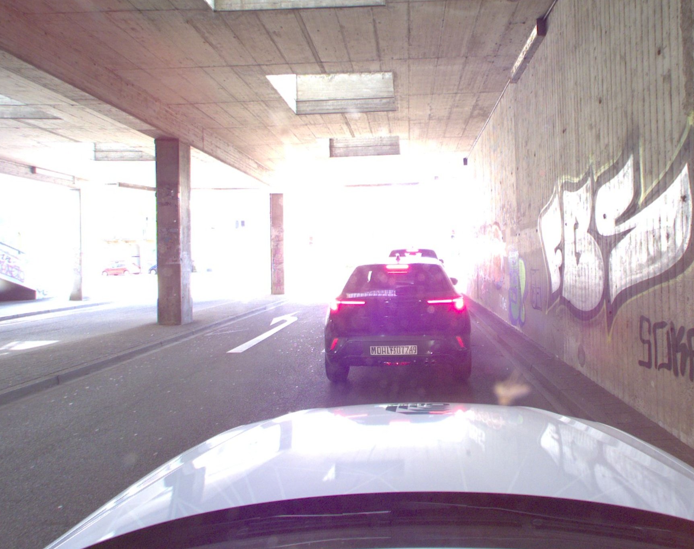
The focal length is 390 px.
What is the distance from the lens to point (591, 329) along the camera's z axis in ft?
13.2

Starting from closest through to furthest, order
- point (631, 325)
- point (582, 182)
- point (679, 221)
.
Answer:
1. point (679, 221)
2. point (631, 325)
3. point (582, 182)

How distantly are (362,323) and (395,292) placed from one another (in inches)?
20.6

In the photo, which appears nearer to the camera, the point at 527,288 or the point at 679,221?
the point at 679,221

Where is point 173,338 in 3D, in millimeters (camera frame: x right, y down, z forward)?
(-3096, 1146, 7982)

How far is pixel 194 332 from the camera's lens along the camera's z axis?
8659mm

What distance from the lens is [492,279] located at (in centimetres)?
939

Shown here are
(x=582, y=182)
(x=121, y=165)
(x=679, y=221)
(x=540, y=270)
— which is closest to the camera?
(x=679, y=221)

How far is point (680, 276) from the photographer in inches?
101

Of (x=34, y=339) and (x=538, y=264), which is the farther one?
(x=34, y=339)

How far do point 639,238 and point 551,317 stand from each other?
246 centimetres

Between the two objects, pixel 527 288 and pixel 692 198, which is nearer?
pixel 692 198

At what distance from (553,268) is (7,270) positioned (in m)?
19.3

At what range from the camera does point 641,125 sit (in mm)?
2972

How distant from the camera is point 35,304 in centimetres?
1675

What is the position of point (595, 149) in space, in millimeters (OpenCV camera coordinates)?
(2726, -1345, 3800)

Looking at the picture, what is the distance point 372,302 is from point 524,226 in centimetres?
372

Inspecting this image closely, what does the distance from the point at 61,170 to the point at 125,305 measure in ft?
17.4

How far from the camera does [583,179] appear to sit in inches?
161

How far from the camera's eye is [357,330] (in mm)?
4494

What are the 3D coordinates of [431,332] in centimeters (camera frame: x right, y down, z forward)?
(103, 67, 450)

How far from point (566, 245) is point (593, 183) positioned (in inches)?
41.4

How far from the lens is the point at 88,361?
6.28m
